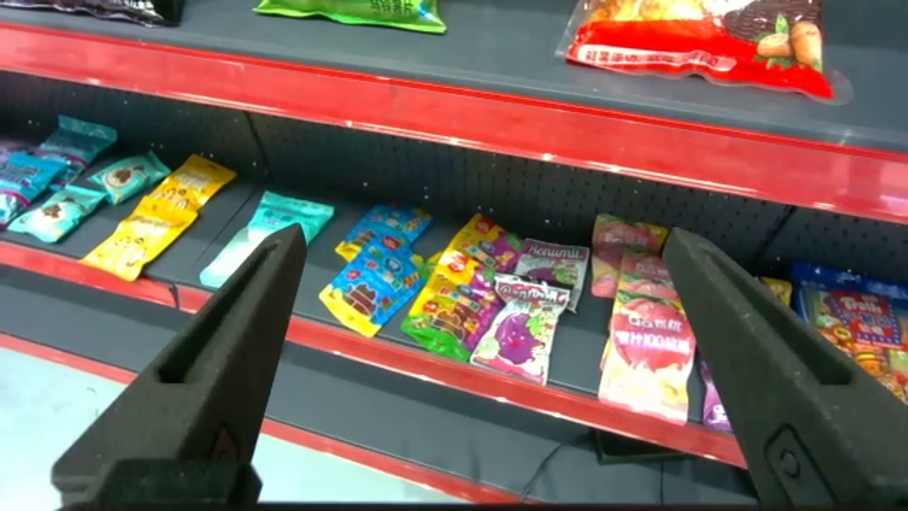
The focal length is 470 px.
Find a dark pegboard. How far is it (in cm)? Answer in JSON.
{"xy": [544, 198], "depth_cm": 76.8}
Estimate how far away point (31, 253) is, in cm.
84.2
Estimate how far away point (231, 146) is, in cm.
87.6
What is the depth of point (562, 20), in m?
0.40
